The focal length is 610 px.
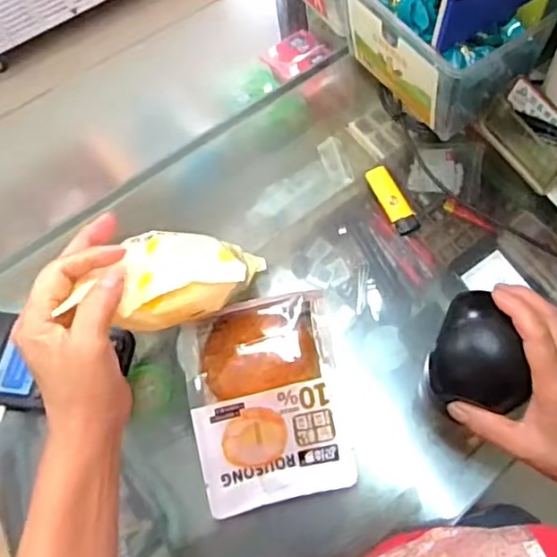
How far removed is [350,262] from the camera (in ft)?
2.705

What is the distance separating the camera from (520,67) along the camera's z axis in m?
0.591

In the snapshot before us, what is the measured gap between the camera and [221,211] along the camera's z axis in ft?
2.537

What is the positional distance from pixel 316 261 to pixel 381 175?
241mm

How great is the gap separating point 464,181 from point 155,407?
478 millimetres

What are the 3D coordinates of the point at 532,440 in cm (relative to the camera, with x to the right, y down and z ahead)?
(17.7, 11.0, 41.4)

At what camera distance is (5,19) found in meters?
1.688

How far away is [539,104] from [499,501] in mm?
505

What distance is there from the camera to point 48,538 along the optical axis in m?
0.411

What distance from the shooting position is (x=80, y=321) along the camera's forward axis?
40.7 centimetres

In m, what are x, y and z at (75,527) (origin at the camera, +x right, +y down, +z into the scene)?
(-0.114, 0.144, 0.418)

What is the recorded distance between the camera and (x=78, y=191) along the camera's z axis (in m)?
0.736

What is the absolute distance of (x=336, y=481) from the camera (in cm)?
51.8

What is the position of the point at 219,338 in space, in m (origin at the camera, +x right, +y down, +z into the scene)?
(-0.041, 0.045, 0.519)

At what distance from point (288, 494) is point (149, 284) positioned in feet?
0.688

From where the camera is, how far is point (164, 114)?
2.567 feet

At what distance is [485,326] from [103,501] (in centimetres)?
27.4
